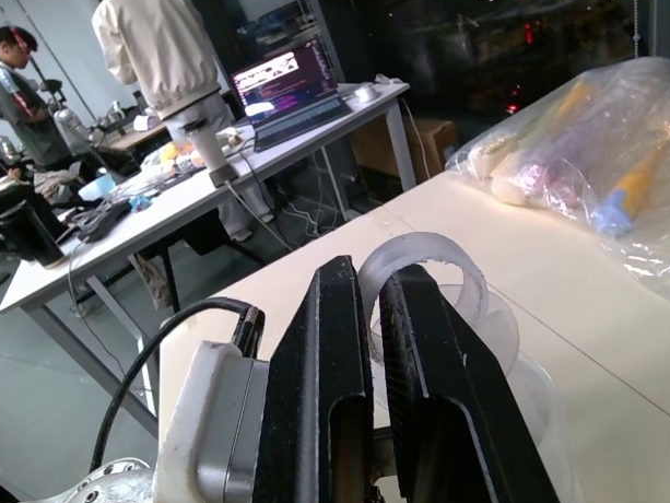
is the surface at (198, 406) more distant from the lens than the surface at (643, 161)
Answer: no
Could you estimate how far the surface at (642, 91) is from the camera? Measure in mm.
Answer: 536 mm
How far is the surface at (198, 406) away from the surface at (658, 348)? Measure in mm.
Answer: 365 mm
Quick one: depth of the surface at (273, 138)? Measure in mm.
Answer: 1487 mm
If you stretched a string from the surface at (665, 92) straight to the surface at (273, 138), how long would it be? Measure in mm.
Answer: 1161 mm
